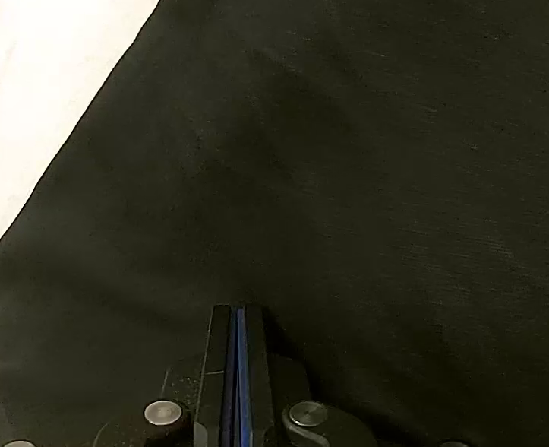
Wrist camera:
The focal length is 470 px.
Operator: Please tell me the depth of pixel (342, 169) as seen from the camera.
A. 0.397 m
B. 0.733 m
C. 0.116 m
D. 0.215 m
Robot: C
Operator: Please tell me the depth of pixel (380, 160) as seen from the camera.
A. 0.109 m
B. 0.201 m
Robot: A
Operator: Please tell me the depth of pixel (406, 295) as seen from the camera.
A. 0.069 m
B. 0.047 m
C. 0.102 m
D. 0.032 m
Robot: C
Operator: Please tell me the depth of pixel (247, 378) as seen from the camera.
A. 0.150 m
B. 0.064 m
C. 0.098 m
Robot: C
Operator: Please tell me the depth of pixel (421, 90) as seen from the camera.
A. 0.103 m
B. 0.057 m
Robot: A
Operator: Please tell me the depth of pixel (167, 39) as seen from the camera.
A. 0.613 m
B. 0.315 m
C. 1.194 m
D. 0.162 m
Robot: D
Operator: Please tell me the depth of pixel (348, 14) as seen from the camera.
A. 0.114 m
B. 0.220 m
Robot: A
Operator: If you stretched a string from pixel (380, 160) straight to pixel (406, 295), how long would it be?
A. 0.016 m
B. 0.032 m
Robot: B
